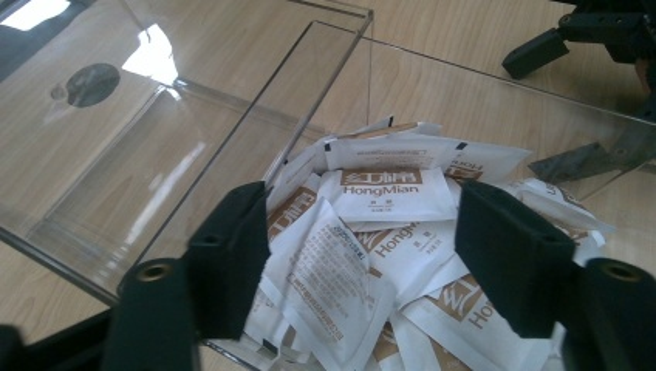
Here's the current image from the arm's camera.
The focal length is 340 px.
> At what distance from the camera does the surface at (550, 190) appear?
About 157 millimetres.
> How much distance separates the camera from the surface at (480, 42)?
About 294 millimetres.
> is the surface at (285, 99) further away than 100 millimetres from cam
Yes.
